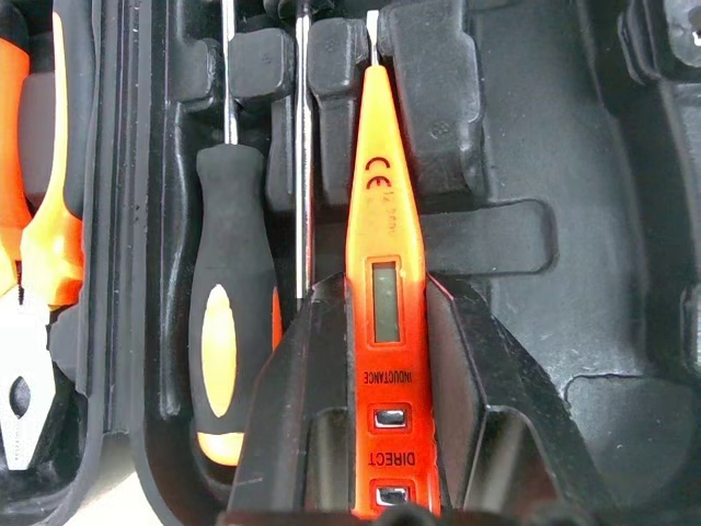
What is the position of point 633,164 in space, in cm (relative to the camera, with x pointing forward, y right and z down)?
(10.1, 6.7, -2.4)

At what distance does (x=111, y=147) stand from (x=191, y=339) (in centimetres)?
5.6

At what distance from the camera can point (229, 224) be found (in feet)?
0.361

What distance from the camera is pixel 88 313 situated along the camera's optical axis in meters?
0.111

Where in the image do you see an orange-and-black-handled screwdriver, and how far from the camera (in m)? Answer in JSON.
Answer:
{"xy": [228, 317], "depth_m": 0.106}

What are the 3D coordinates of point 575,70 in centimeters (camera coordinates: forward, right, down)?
(11.0, 5.8, -5.0)

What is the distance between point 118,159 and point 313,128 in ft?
0.173

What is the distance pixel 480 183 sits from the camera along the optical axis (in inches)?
4.02

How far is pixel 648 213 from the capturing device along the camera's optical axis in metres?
0.097

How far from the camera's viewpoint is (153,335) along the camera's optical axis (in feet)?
0.358

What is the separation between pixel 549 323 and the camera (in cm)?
10.4

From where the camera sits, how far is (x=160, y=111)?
0.116m

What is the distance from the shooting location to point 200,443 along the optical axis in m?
0.106

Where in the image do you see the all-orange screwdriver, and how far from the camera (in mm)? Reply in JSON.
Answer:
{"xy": [386, 274], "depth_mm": 91}

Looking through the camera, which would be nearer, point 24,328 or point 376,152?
point 376,152

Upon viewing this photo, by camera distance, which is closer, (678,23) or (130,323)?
(678,23)

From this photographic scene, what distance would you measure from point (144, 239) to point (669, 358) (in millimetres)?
124

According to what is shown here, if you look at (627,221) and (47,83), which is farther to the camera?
(47,83)

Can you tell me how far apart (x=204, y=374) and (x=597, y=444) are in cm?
9.3
